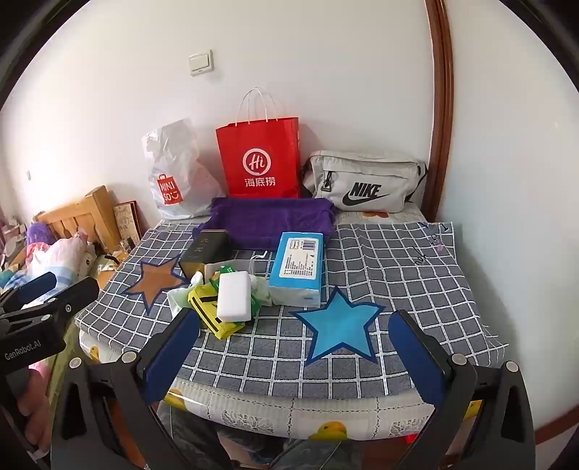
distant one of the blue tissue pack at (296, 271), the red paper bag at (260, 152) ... the red paper bag
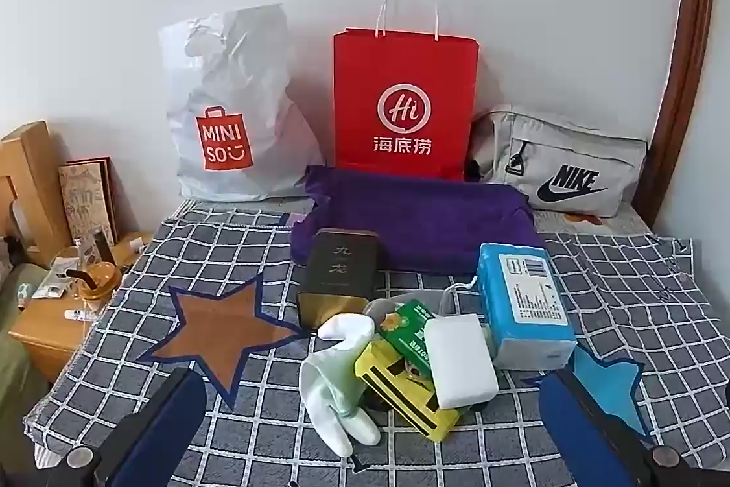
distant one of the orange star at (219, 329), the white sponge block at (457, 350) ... the orange star
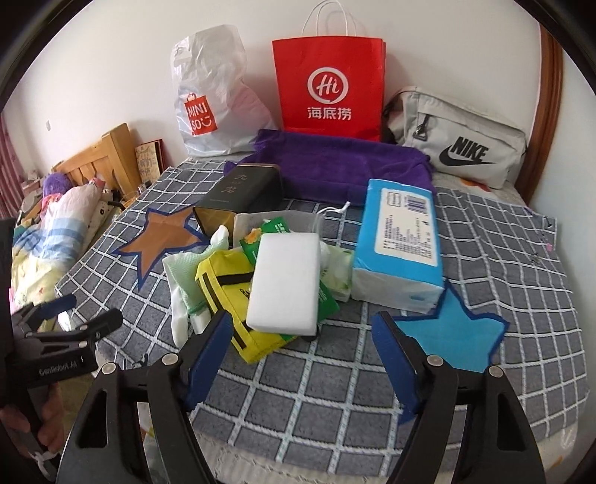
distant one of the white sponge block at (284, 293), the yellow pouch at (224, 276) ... the yellow pouch
